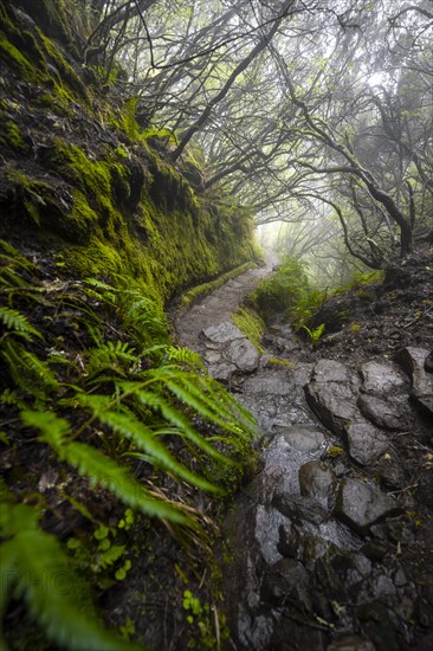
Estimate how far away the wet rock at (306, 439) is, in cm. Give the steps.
Opposite edges: (282, 433), (324, 441)
Real size: about 34.7 cm
Apparent size = sqrt((324 - 282)^2 + (441 - 433)^2) = 43 px
Focal length: about 260 px
Distance from the camera = focal length * real size / apparent size = 260 * 34.7 / 43 = 209.8 cm
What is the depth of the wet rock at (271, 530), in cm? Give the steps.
Opposite edges: (274, 508), (269, 564)
Real size: about 32.2 cm
Apparent size = sqrt((274 - 269)^2 + (564 - 508)^2) = 56 px
Distance from the camera = focal length * real size / apparent size = 260 * 32.2 / 56 = 149.5 cm
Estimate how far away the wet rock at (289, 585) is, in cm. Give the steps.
Opposite edges: (283, 558), (283, 605)
Real size: about 21.8 cm
Apparent size = 605 - 558 = 47 px
Distance from the camera = focal length * real size / apparent size = 260 * 21.8 / 47 = 120.6 cm
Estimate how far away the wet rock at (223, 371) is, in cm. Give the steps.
Opposite edges: (207, 369), (236, 369)
Real size: about 33.6 cm
Apparent size = 236 - 207 = 29 px
Distance from the camera = focal length * real size / apparent size = 260 * 33.6 / 29 = 301.2 cm
